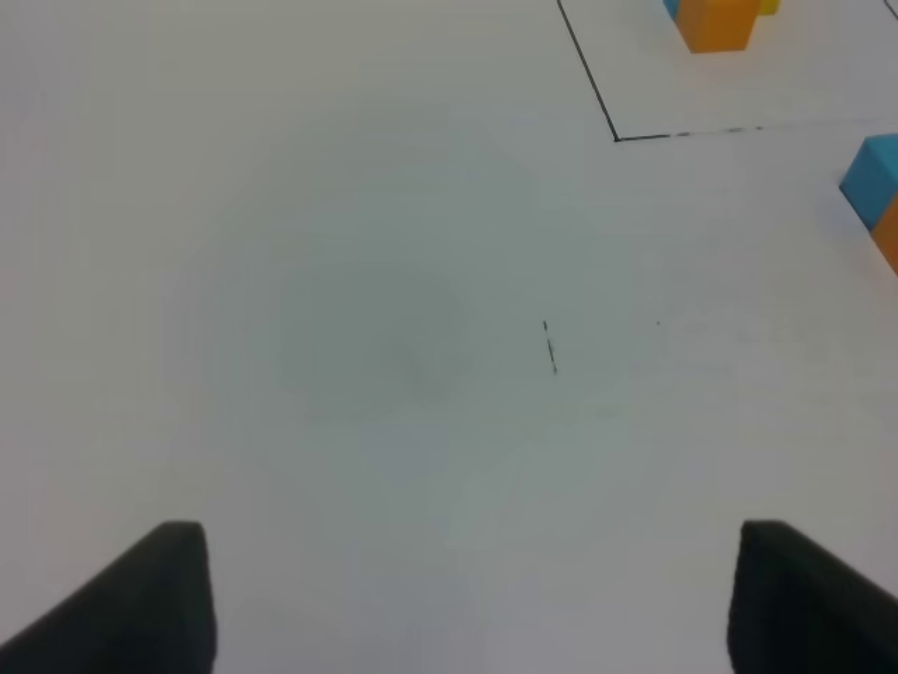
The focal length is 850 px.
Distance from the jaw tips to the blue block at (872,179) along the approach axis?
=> Close to 14.9 in.
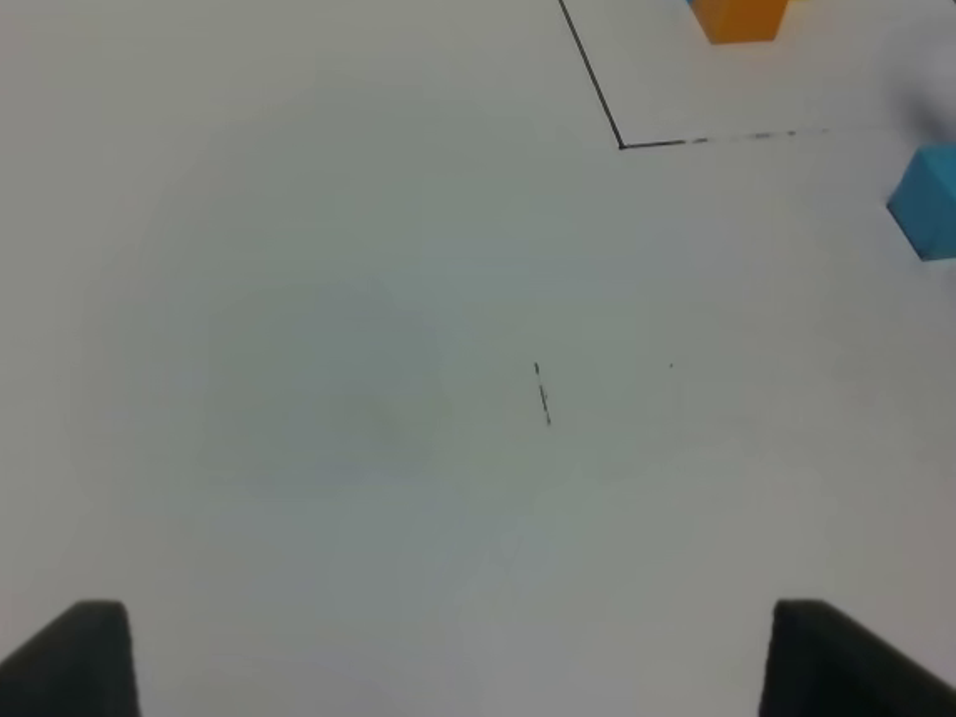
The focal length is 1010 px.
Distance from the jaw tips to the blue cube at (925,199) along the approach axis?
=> Close to 14.9 in.
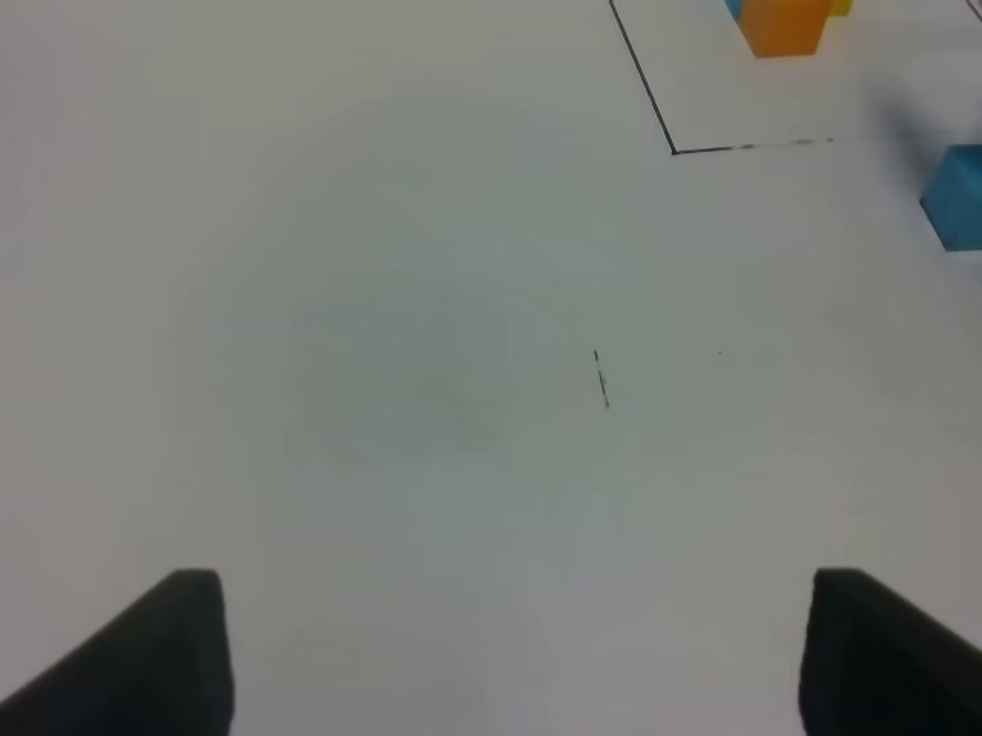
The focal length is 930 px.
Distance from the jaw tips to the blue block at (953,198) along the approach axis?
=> Close to 14.9 in.
